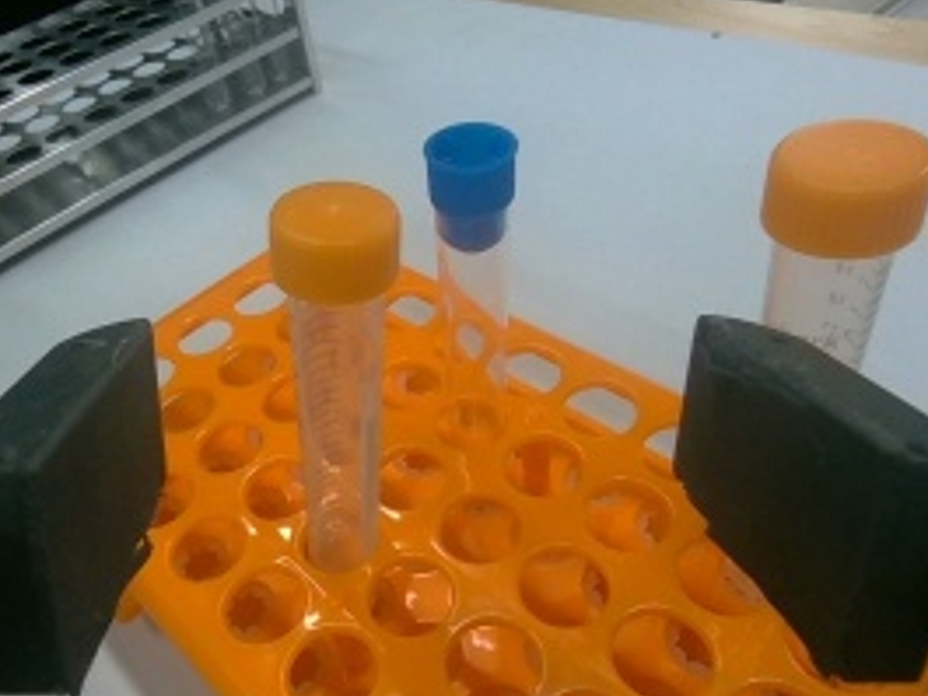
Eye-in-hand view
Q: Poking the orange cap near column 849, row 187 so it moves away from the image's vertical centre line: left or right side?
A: left
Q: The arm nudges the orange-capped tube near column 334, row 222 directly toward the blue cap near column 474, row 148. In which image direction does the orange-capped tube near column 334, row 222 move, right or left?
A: right
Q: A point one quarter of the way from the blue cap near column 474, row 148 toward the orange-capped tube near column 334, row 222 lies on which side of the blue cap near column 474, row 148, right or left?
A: left
